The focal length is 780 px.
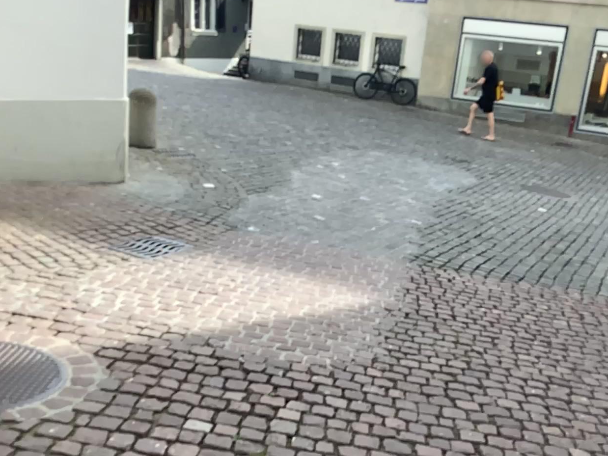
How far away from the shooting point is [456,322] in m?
4.75

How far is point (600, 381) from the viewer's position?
4048 millimetres

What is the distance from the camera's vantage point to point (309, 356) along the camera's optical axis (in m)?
3.85

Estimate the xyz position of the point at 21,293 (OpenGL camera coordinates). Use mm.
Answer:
(-1508, -351, -4181)

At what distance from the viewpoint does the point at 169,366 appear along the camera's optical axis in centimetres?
345

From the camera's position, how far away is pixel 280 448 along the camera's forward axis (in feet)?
9.33

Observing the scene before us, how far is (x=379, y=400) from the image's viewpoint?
135 inches

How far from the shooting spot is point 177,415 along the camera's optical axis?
3.00m

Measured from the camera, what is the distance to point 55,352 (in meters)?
3.44

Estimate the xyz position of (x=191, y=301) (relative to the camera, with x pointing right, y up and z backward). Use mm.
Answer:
(-634, -412, -4394)

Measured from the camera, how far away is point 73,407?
9.71 feet
